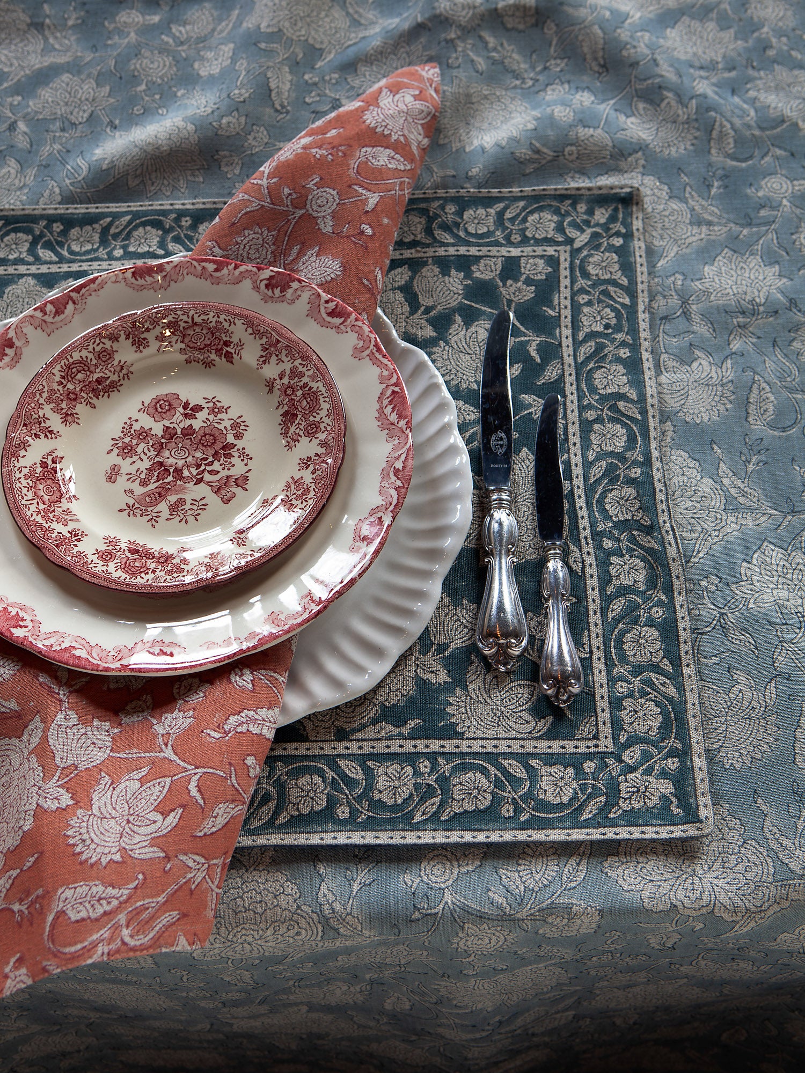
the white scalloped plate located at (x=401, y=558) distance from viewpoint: 52.5 cm
